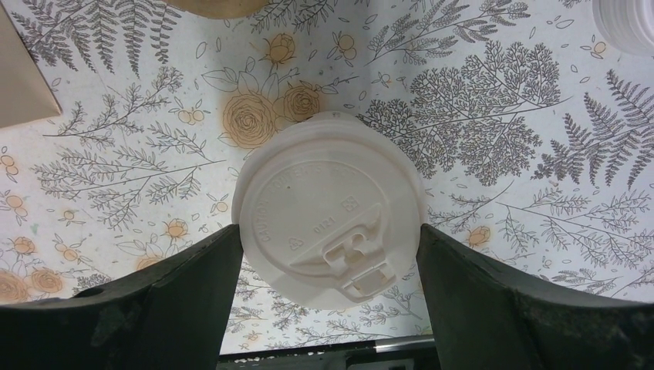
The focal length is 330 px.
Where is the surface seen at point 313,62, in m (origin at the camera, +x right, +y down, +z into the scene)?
(-0.012, -0.088, 0.233)

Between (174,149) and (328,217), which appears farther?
(174,149)

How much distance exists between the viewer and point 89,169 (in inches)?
10.43

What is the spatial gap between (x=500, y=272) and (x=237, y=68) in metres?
0.211

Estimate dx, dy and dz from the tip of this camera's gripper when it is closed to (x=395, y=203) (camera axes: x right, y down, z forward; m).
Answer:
(0.027, -0.012, -0.013)

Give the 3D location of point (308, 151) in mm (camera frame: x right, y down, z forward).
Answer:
(-8, -14, 129)

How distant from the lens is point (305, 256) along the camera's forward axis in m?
0.145

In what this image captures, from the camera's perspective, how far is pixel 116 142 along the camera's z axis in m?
0.256

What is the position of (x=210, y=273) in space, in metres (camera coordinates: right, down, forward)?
(-0.040, 0.028, 0.111)

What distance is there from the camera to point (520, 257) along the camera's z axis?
0.977 ft

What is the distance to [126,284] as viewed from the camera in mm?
84

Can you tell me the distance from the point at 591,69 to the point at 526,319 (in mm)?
250

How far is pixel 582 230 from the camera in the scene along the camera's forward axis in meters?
0.287

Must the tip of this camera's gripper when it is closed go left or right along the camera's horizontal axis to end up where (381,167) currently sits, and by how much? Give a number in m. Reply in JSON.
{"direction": "right", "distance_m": 0.021}

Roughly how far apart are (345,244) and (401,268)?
0.028 meters

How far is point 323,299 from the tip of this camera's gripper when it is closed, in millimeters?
33

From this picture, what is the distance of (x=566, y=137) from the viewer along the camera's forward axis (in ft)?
0.834

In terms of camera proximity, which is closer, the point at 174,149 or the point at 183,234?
the point at 174,149

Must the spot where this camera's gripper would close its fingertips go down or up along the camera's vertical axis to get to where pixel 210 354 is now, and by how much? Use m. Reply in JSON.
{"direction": "down", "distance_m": 0.038}

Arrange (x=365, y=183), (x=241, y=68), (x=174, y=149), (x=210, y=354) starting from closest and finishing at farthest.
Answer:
(x=210, y=354)
(x=365, y=183)
(x=241, y=68)
(x=174, y=149)

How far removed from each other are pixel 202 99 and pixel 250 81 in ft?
0.126

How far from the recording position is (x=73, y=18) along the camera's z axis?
8.72 inches

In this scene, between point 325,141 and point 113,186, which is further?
point 113,186

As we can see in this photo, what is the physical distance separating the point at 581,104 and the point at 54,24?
1.236 feet

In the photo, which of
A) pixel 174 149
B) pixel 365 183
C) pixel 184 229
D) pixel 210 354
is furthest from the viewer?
pixel 184 229

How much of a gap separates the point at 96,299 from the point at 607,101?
1.049 feet

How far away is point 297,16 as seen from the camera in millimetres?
222
